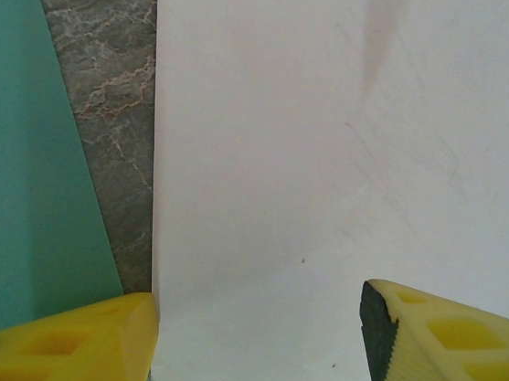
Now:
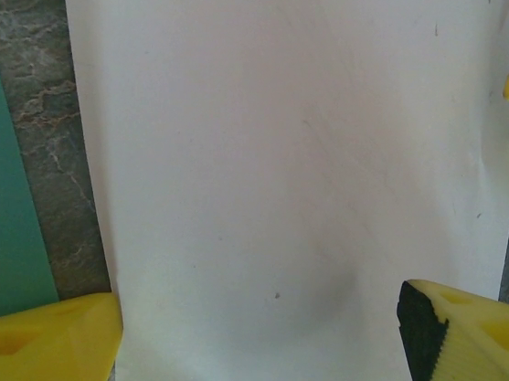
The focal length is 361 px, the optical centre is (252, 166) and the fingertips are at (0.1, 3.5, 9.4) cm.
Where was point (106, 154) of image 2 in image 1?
[164, 142]
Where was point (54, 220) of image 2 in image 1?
[119, 206]
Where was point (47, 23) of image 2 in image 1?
[106, 17]
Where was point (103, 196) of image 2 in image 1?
[158, 186]
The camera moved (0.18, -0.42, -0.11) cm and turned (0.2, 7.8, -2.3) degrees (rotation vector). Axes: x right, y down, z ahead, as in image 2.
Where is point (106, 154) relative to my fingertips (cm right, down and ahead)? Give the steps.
In image 1: (164, 142)
Lens distortion: small
With the camera's turn undone = (164, 142) rotated by (-0.2, -7.8, 2.3) degrees = (111, 138)
Parallax in y = 138 - 154 = -16 px
Pixels from centre = 138 - 166 = -28 px
Depth = (focal length · move down - pixels from centre · move ahead) / parallax = (361 · (-0.42) - (-28) · (-0.11)) / (-16) = (-151.62 - 3.08) / (-16) = -154.7 / (-16) = 9.7 cm
Right of the camera = (x - centre x) · depth / focal length = (106 - 252) · 9.7 / 361 = -3.9 cm
Down from the camera = (y - centre y) · depth / focal length = (154 - 166) · 9.7 / 361 = -0.3 cm
Offset = (right, down, depth) - fingertips = (-3.9, -0.3, 9.7) - (0.1, 3.5, 9.4) = (-4.0, -3.8, 0.3) cm
Would closing now pinch that exact spot? no
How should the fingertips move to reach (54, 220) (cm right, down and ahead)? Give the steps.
In image 1: (119, 206)
Lens distortion: small
With the camera's turn undone = (119, 206) rotated by (-0.2, -7.8, 2.3) degrees = (58, 203)
Parallax in y = 203 - 220 = -17 px
Pixels from centre = 203 - 166 = 37 px
Depth = (focal length · move down - pixels from centre · move ahead) / parallax = (361 · (-0.42) - 37 · (-0.11)) / (-17) = (-151.62 - (-4.07)) / (-17) = -147.55 / (-17) = 8.7 cm
Right of the camera = (x - centre x) · depth / focal length = (54 - 252) · 8.7 / 361 = -4.8 cm
Down from the camera = (y - centre y) · depth / focal length = (220 - 166) · 8.7 / 361 = 1.3 cm
Offset = (right, down, depth) - fingertips = (-4.8, 1.3, 8.7) - (0.1, 3.5, 9.4) = (-4.9, -2.2, -0.7) cm
Would closing now pinch that exact spot? no
